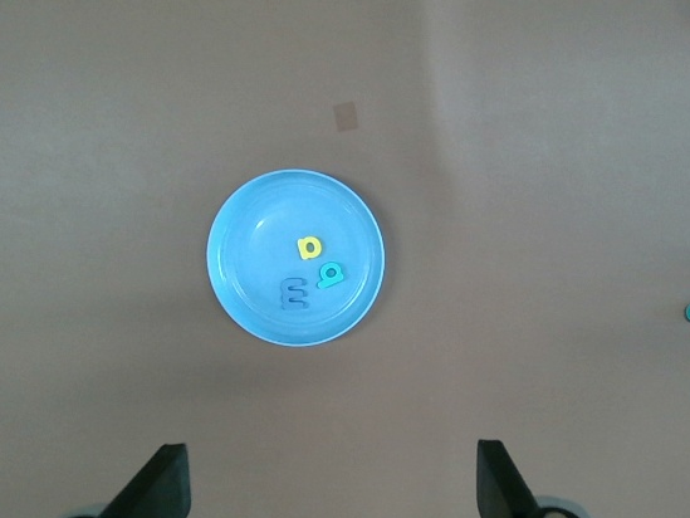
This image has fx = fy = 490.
Where along the depth axis is pixel <362, 72>, counting from the camera? A rough figure will do.
Seen from the camera, pixel <362, 72> lies at a depth of 54 centimetres.
how far pixel <201, 286> from pixel <142, 87>
A rough figure will do.
Taking depth into account, pixel <201, 286> and pixel <142, 87> are 23 centimetres apart.
How far back from the lens is pixel <655, 127>? A rough figure will do.
The camera's distance to pixel <655, 127> comes out to 52 centimetres.
Distance of pixel <681, 270> from the lens? A rough figure will do.
The range from the camera to pixel <681, 270> is 54 centimetres.
How far from pixel <655, 127> is pixel <441, 49>? A rough figure will do.
A string stretched from pixel <441, 49> to pixel <655, 127> would measure 25 centimetres.
Checking: how far is pixel <362, 72> from pixel <681, 270>? A rough figure will do.
Straight-line distance, pixel <362, 72> to pixel <681, 270>: 43 centimetres.
